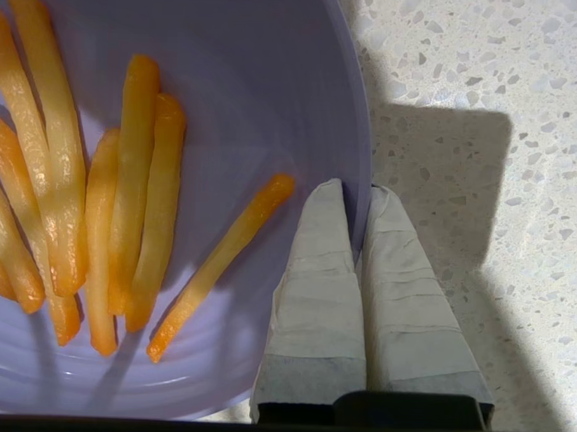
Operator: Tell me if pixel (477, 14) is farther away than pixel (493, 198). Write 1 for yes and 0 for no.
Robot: 0
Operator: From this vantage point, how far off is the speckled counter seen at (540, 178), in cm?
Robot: 12.4 centimeters
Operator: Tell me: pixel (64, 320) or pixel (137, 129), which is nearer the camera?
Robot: pixel (137, 129)
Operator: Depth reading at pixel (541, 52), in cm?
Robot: 11.0 centimeters
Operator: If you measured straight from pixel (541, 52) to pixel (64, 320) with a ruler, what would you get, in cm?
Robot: 19.5 centimeters
